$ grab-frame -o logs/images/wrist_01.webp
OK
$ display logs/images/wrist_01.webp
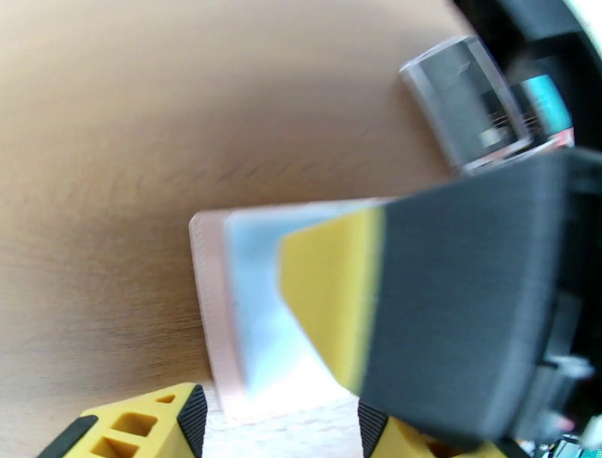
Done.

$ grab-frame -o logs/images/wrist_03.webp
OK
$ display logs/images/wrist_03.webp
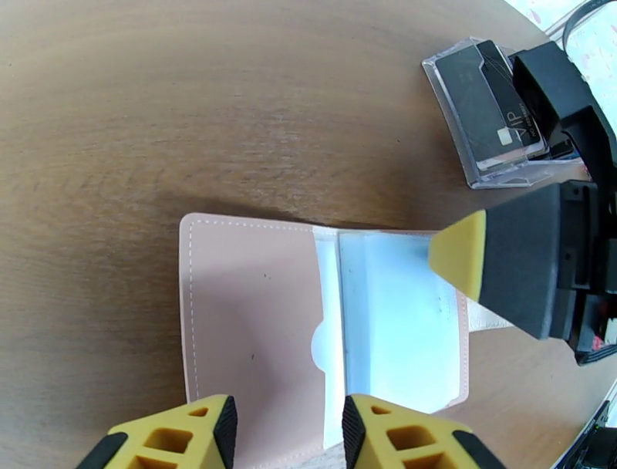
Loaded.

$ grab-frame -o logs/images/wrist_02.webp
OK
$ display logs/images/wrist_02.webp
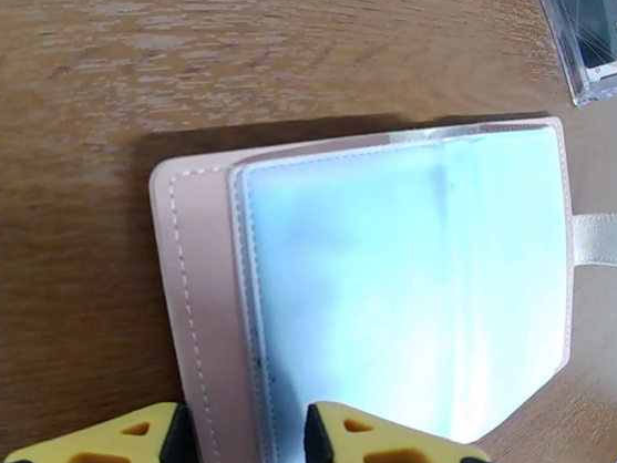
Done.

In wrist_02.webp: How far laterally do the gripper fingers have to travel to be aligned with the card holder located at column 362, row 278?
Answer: 2.1cm to the right
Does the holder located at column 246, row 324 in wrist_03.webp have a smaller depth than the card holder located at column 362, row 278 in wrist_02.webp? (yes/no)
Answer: No
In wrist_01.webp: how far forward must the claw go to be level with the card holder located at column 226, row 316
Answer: 5.2cm
